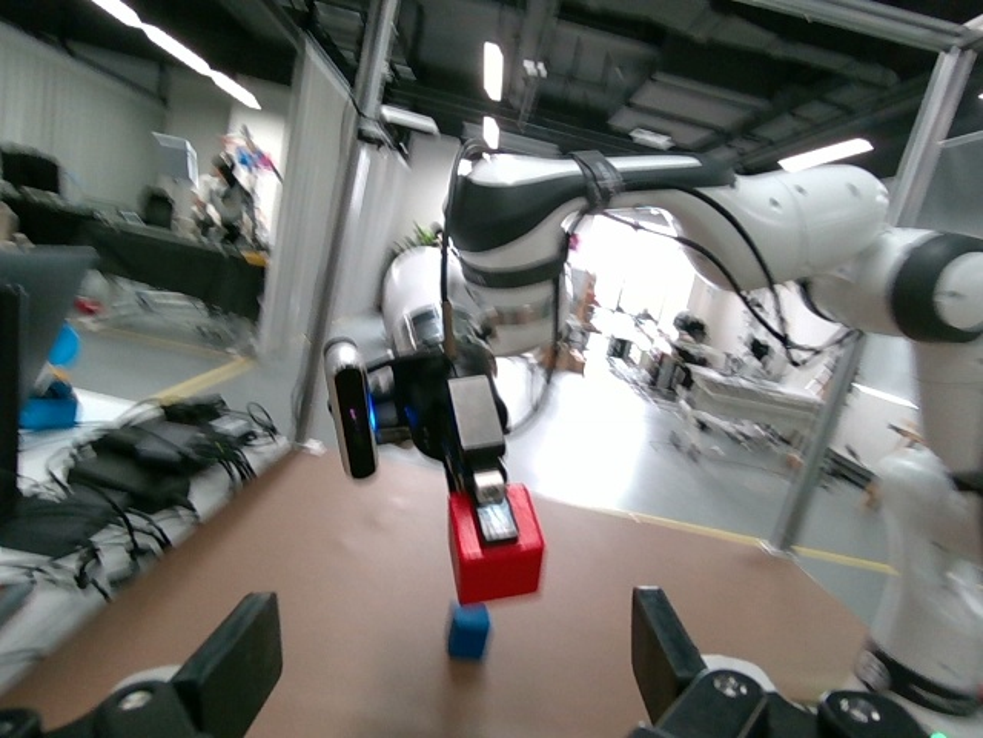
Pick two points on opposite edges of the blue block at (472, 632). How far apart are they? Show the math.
Real size ≈ 5.2 cm
Opposite edges: (449, 631), (489, 633)
Apparent size = √((489 − 449)² + (633 − 631)²) = 40 px
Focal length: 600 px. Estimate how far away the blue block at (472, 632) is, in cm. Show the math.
Depth = focal length × real size ÷ apparent size = 600 × 5.2 ÷ 40 = 78.0 cm
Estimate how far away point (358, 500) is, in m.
1.178
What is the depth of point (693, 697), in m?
0.103
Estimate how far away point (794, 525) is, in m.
1.448
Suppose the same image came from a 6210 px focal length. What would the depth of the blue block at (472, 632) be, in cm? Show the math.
Depth = focal length × real size ÷ apparent size = 6210 × 5.2 ÷ 40 = 807.3 cm
